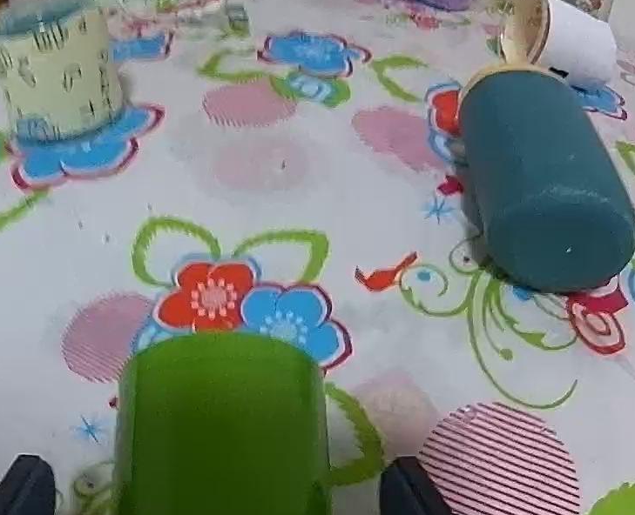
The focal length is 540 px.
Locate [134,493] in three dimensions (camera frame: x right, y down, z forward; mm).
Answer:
(-35, 47, 95)

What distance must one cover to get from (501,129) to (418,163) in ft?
0.19

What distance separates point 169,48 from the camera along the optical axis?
1.157 feet

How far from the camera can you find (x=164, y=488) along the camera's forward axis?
0.09 metres

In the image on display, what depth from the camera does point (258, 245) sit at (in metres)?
0.21

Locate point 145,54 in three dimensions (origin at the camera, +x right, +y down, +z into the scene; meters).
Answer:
(-0.114, -0.146, 0.344)

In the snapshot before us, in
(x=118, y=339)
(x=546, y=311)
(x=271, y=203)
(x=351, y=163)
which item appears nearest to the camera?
(x=118, y=339)

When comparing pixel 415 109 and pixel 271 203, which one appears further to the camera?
pixel 415 109

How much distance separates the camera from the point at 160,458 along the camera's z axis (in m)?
0.10

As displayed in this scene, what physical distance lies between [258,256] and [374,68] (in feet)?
0.66

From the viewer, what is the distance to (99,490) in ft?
0.43

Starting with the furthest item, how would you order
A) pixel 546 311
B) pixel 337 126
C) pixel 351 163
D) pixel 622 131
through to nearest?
1. pixel 622 131
2. pixel 337 126
3. pixel 351 163
4. pixel 546 311

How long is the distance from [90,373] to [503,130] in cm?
18.3

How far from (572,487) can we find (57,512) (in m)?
0.16

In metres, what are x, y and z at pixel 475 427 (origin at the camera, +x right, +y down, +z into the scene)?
(0.052, 0.052, 0.160)

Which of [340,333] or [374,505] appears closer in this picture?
[374,505]

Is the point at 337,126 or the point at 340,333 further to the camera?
the point at 337,126

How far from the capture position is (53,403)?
149 mm

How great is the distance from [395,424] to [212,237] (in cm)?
10.3

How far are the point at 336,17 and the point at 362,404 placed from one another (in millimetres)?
359

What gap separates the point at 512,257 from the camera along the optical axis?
0.20 m

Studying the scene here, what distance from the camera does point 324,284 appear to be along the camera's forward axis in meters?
0.20

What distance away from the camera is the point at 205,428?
0.331 ft
